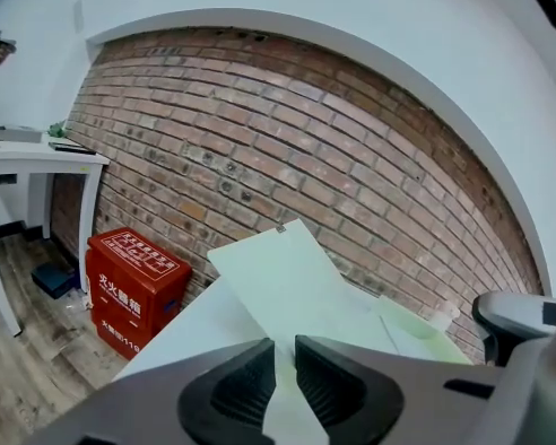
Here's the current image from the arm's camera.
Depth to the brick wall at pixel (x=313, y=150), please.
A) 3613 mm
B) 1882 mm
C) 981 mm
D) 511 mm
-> D) 511 mm
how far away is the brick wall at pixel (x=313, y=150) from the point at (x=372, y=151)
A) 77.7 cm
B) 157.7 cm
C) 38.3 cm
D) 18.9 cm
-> D) 18.9 cm
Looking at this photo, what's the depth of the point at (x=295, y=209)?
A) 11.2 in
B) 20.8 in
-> B) 20.8 in
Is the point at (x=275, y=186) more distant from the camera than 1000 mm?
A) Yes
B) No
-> B) No
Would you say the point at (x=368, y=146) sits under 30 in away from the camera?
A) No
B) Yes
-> B) Yes
